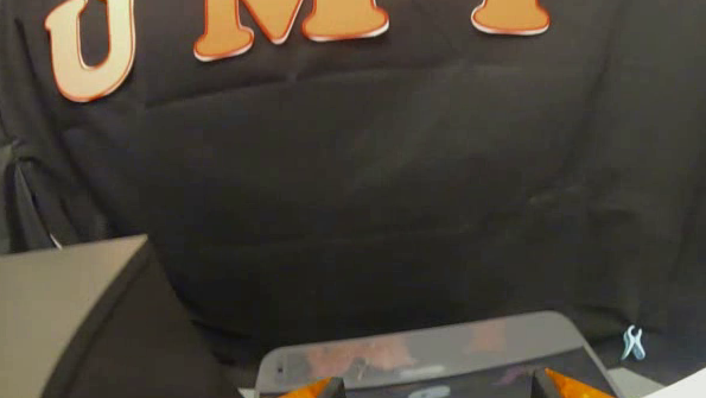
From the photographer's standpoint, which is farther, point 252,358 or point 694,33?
point 252,358

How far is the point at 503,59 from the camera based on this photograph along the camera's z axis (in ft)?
2.308

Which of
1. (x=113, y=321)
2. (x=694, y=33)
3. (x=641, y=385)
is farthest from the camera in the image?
(x=641, y=385)

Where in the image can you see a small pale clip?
(633, 343)

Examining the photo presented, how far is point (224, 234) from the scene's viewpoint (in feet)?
2.935

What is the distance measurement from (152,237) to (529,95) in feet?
3.205

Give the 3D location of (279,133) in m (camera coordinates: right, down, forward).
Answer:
(-0.155, -0.153, 0.785)

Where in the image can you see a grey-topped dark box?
(27,335)

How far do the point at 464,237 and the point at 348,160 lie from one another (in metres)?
0.337

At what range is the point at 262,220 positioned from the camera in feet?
2.856

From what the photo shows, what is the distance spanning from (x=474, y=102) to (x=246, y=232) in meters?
0.599

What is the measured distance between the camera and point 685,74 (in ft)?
2.108

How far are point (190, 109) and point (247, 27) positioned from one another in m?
0.224

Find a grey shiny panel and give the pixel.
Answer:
(419, 346)

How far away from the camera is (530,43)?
0.684 meters

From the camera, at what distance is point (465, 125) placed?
76.5 cm

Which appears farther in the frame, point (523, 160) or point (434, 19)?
point (523, 160)

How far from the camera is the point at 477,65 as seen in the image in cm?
71.2

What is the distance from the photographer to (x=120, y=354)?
9.01 inches

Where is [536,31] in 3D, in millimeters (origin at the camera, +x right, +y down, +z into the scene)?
(354, -411, 672)
